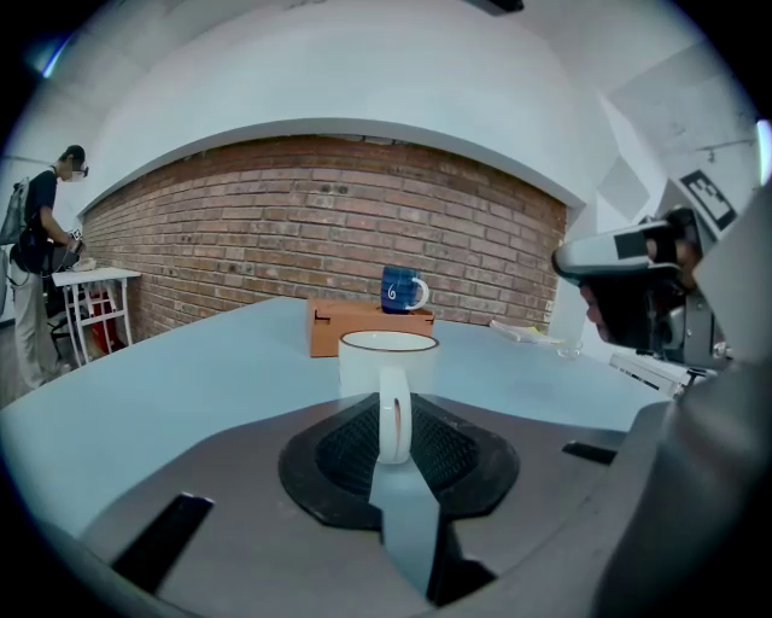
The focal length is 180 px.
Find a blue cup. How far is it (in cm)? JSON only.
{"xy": [401, 284], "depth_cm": 33.3}
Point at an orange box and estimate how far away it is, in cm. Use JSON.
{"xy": [328, 319], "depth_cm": 27.0}
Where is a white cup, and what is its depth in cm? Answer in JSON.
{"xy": [390, 363], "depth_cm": 10.8}
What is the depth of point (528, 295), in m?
0.711
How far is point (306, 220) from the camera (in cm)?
62.4
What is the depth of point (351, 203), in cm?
62.1
